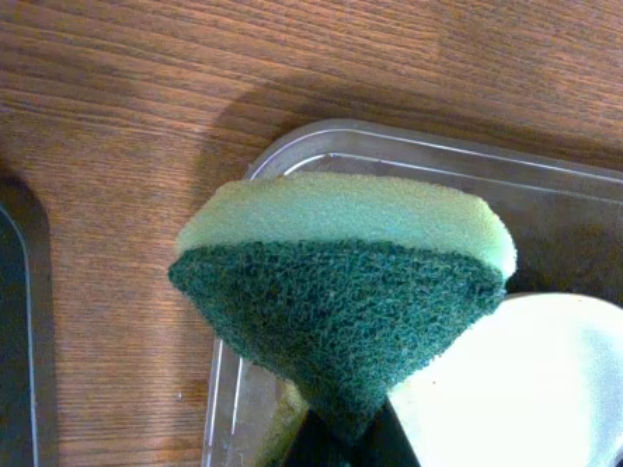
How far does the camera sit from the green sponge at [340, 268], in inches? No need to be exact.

Its depth is about 3 inches.

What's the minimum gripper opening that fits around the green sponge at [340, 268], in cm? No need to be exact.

Just about 4 centimetres.

